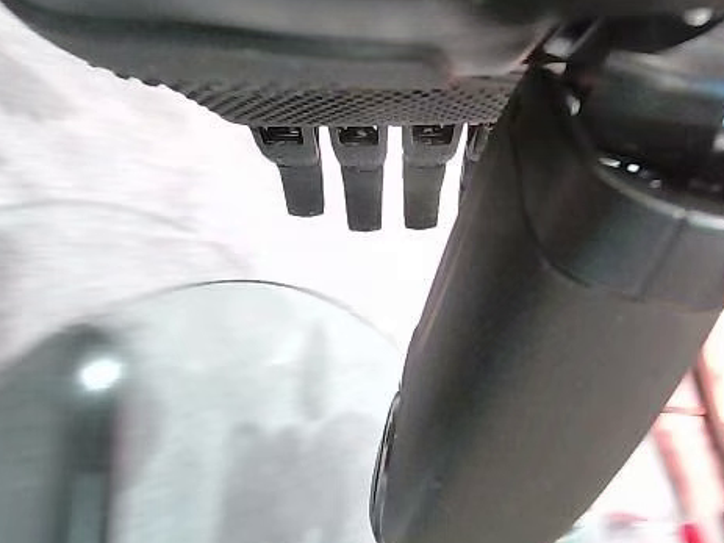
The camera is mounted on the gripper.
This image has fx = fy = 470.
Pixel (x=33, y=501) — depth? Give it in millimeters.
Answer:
Around 273 mm.
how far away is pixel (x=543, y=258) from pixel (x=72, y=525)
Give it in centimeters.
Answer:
About 32.1 cm, straight-line.
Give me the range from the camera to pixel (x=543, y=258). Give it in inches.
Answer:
Estimated at 2.1 in.
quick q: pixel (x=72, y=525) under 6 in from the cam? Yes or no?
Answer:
no
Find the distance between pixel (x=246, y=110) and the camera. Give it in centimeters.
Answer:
9.3 cm or so.
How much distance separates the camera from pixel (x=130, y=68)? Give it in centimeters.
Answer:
The camera is 6.7 cm from pixel (x=130, y=68).
